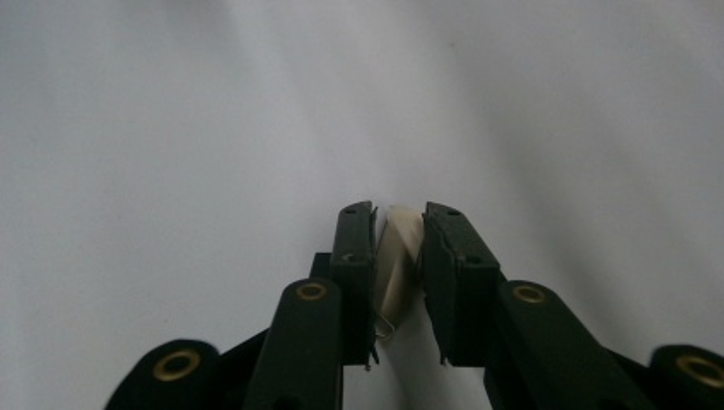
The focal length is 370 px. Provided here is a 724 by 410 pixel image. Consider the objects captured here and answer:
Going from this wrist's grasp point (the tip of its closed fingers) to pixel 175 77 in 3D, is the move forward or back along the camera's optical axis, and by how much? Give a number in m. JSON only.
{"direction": "forward", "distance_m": 0.019}

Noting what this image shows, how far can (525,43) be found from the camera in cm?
13.4

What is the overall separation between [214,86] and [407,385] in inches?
4.53

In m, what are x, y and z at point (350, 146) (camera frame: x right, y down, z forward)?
(-0.003, -0.020, 0.122)

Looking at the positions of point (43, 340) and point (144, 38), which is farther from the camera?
point (144, 38)

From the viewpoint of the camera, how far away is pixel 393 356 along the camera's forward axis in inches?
4.04

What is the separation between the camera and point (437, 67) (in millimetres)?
131

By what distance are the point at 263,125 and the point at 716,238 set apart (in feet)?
0.48

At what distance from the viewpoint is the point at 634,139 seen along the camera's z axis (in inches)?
4.79

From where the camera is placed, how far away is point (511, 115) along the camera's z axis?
12.5 cm

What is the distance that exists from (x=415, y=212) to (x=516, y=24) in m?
0.09

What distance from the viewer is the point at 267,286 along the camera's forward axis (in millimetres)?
109

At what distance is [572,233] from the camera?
0.11 meters

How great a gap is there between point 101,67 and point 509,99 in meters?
0.15

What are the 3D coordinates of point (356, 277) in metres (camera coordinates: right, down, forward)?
(-0.001, 0.014, 0.072)

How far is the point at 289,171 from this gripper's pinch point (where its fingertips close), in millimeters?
38

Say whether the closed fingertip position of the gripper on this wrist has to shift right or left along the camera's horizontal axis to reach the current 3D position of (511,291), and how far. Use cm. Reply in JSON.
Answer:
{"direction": "right", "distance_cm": 1.8}

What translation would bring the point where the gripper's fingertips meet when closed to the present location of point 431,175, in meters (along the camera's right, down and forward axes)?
(0.014, -0.018, 0.006)

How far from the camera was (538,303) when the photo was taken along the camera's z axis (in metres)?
0.06

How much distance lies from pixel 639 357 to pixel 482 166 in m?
0.07

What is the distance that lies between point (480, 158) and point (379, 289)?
0.188ft

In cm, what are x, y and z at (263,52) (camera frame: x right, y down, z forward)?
(-3.5, -5.6, 13.4)

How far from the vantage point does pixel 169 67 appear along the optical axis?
133 mm

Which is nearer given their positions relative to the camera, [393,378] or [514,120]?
[393,378]
